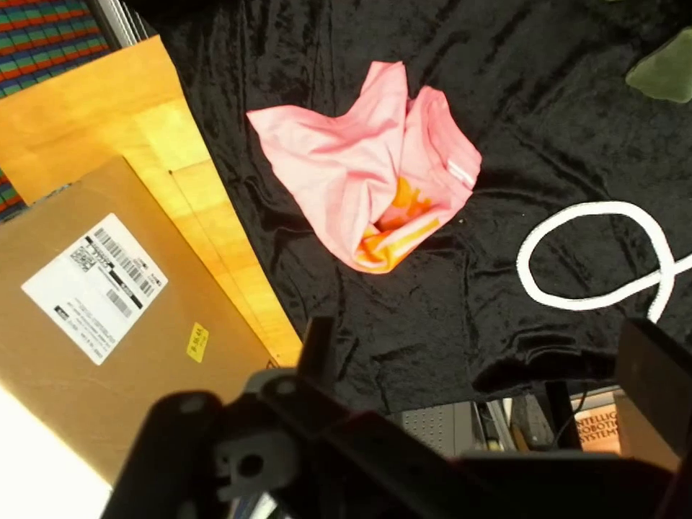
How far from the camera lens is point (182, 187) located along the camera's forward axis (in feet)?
2.253

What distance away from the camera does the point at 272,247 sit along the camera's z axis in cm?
70.0

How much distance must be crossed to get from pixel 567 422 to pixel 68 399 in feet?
1.816

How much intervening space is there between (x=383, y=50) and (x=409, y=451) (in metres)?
0.532

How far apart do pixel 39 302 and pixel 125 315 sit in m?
0.096

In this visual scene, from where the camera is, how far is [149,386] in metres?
0.574

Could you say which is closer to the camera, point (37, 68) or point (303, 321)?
point (303, 321)

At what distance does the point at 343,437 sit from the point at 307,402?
2.0 centimetres

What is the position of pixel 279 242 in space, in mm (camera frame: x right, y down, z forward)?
(-86, -22, 694)

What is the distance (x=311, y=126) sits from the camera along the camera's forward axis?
1.906ft

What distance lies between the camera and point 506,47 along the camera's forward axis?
530 mm

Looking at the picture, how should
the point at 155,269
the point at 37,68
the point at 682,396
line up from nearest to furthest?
1. the point at 682,396
2. the point at 155,269
3. the point at 37,68

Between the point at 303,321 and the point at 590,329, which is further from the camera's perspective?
the point at 303,321

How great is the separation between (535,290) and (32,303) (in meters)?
0.548

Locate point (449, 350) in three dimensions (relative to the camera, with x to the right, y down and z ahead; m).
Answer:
(0.147, 0.129, 0.740)

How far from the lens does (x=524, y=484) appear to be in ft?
0.285

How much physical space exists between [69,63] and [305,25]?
91.3 cm

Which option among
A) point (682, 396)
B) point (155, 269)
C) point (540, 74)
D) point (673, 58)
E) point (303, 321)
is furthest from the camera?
point (303, 321)

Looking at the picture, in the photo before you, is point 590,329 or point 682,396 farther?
point 590,329

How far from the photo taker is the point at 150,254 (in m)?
0.652

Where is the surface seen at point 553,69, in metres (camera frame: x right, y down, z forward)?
(0.213, -0.196, 0.533)

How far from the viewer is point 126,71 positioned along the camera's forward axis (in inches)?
24.51

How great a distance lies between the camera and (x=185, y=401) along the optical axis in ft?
0.354
